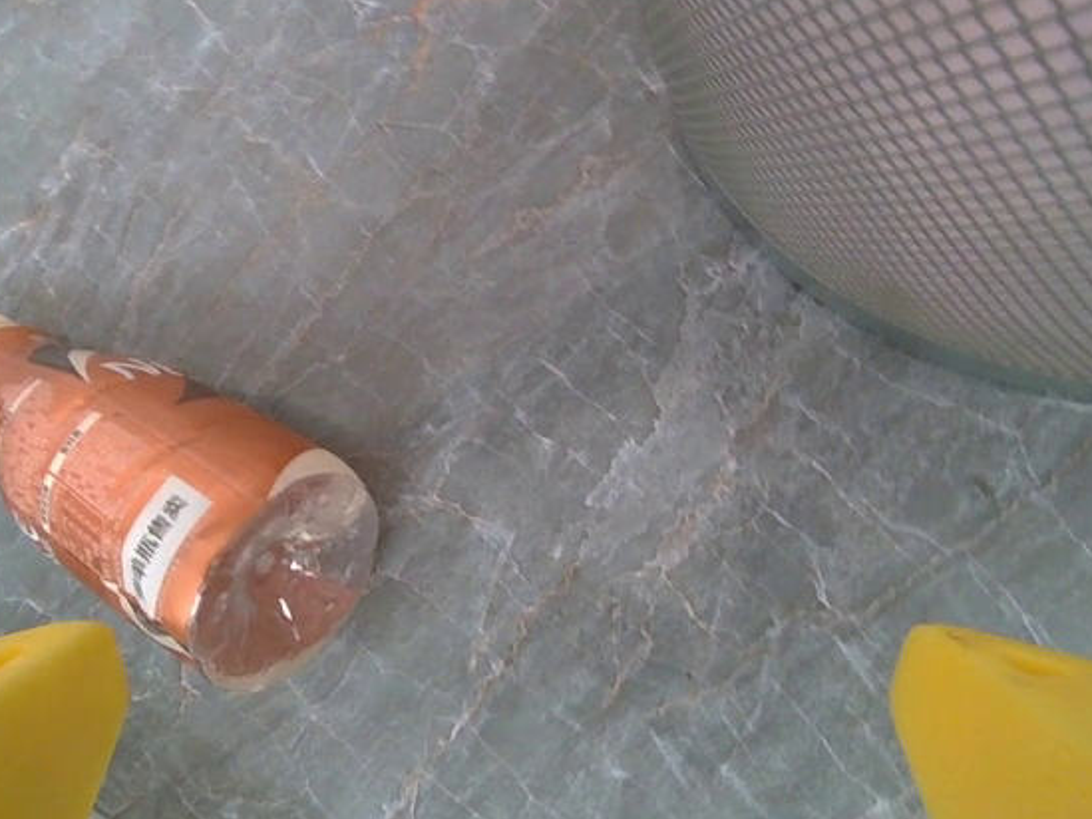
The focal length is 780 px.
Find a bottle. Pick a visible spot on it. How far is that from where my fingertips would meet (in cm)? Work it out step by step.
Where the fingertips would meet: pixel (508, 659), depth ~ 9.3 cm
Bottle: pixel (207, 521), depth ~ 15.5 cm
Ahead = object depth - fingertip depth = 15.5 - 9.3 = 6.2 cm
Right of the fingertips ~ -6.0 cm
Down from the fingertips ~ -0.4 cm
Straight-line distance = sqrt(ahead**2 + right**2 + down**2) = sqrt(6.2**2 + (-6.0)**2 + (-0.4)**2) = 8.6 cm
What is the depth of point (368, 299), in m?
0.229
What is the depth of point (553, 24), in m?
0.229
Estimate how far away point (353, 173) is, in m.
0.240
